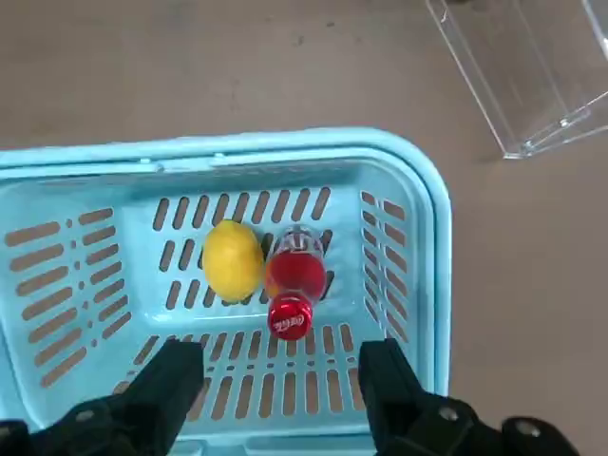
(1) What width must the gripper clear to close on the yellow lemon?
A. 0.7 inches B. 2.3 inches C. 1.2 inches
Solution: B
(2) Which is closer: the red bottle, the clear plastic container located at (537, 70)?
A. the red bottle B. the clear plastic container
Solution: A
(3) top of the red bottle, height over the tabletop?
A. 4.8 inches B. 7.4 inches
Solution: B
